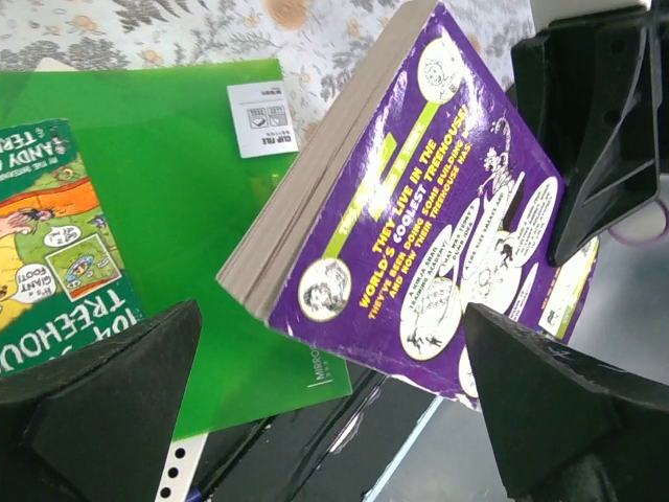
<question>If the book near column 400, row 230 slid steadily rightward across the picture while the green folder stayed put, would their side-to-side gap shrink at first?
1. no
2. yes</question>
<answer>1</answer>
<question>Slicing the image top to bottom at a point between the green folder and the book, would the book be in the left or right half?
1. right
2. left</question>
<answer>1</answer>
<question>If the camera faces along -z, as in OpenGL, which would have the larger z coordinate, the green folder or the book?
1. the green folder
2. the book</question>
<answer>2</answer>
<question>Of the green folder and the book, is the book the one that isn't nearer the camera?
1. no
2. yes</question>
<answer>1</answer>
